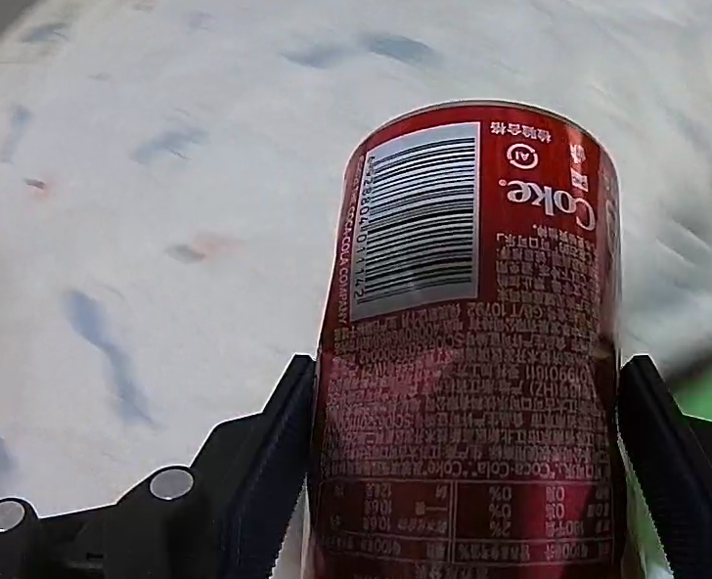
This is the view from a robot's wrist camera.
**What's the distance to pixel (x=548, y=103) from the camera position (centimetres)?**
Pixel (x=548, y=103) sits about 23.6 cm away.

**Give the depth of pixel (x=557, y=299) relative to the camera. Report lengths in centimetres.**
The depth is 9.6 cm.

**How much farther off is pixel (x=2, y=246) than pixel (x=377, y=153) (centimetres)?**
Pixel (x=2, y=246) is farther by 22.8 cm.

**From where this photo was taken, how far away is pixel (x=424, y=245) (centimetres)?**
It's 10.4 cm away.

**Tell me the distance from the viewpoint to pixel (x=259, y=552). Report lengths in centimetres.**
Maybe 8.1 cm.

**How far away from the viewer does pixel (x=543, y=71) sit (centimetres)?**
Roughly 24.7 cm.

**So how far is pixel (x=259, y=552) from pixel (x=557, y=299) (centimetres)?**
Looks like 6.2 cm.

